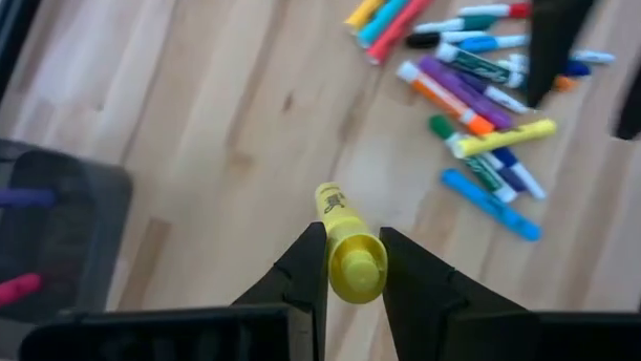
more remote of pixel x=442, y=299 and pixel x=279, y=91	pixel x=279, y=91
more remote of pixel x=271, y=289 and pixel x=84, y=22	pixel x=84, y=22
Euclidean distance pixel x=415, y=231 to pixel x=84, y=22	0.414 m
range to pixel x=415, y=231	0.364 m
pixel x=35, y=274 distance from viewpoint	0.350 m
